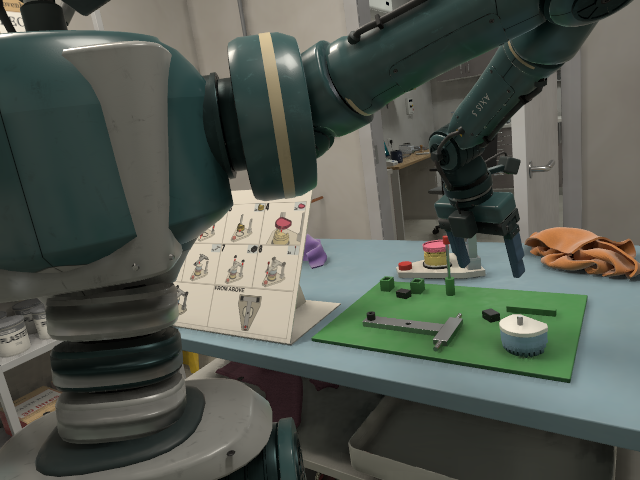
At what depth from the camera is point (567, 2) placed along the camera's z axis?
37.3 centimetres

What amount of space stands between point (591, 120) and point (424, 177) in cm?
321.5

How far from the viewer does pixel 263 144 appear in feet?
1.506

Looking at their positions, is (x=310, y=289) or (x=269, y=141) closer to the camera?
(x=269, y=141)

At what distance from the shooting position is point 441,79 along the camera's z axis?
6.054 m

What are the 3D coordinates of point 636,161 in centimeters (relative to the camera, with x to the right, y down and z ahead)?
(129.7, -32.2, 193.7)

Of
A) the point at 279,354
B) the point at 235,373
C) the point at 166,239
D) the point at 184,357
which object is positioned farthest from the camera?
the point at 184,357

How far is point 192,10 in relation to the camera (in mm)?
2958

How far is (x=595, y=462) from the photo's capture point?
77.5cm

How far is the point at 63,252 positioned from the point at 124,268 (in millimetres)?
52

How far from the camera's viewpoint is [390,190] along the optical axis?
3024 millimetres

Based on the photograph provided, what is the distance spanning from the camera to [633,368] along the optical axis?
0.647 meters

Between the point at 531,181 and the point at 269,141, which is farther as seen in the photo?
the point at 531,181

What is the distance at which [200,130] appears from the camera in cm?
47.4

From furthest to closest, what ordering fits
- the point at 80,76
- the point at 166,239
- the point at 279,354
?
the point at 279,354
the point at 166,239
the point at 80,76

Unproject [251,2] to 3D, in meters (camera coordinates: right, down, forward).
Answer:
(-0.393, -1.362, 2.711)

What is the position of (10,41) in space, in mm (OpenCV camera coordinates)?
(-246, -158, 376)

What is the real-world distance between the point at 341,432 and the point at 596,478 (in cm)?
44.1

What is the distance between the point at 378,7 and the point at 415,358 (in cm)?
471.7

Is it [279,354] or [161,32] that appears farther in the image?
[161,32]

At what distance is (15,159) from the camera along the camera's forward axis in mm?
378

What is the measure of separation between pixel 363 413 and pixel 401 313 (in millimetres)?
250

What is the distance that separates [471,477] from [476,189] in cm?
48.0
